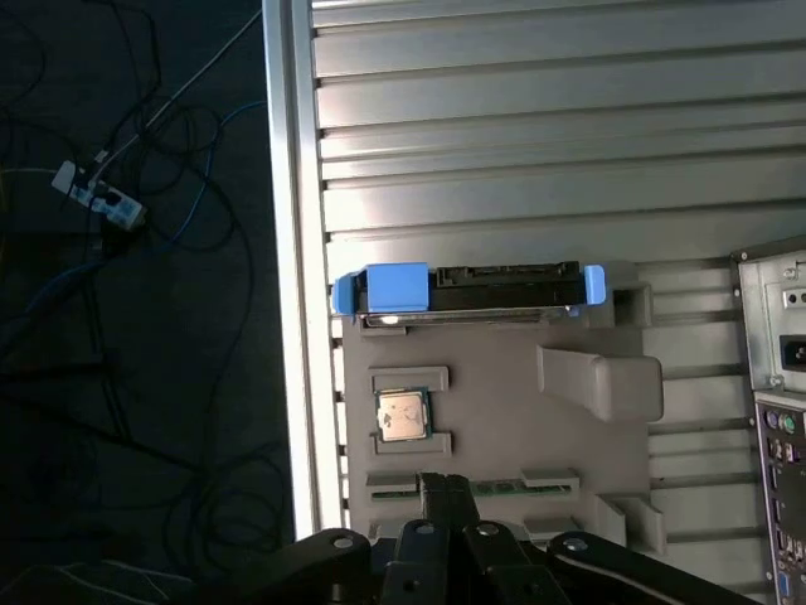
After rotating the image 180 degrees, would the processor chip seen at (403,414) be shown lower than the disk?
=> No.
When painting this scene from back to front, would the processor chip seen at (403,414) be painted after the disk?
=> No.
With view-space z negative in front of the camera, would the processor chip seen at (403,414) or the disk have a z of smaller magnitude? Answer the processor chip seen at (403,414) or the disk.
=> The disk.
